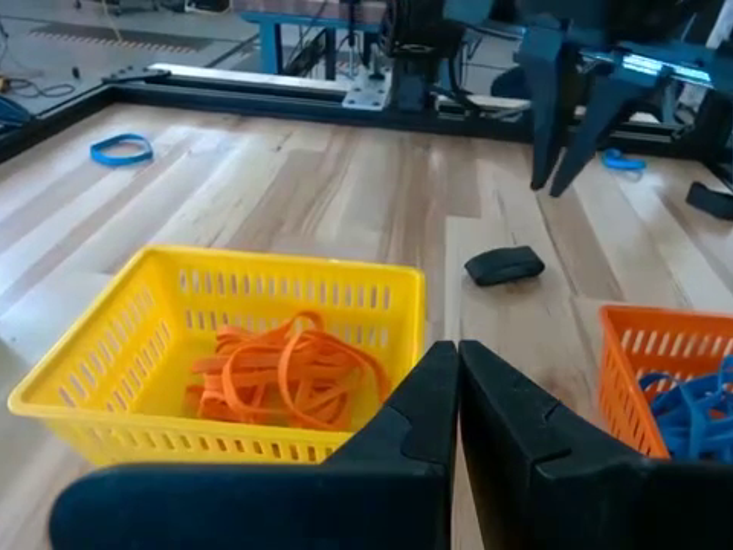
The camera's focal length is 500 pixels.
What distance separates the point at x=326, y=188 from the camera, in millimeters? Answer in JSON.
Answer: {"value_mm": 467}
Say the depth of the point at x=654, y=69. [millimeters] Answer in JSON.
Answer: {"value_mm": 229}
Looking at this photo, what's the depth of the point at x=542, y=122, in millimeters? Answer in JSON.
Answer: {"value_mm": 273}
